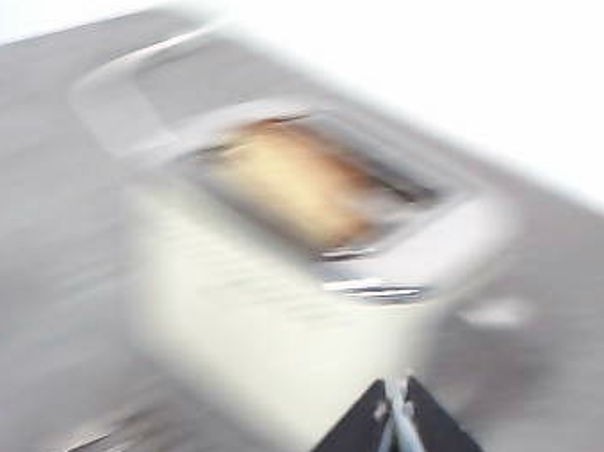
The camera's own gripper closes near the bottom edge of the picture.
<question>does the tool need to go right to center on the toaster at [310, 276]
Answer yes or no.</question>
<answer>no</answer>
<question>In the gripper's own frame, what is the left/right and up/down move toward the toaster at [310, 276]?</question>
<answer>left by 5.1 cm; down by 12.1 cm</answer>
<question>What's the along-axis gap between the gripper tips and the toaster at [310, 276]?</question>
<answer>around 34.0 cm</answer>
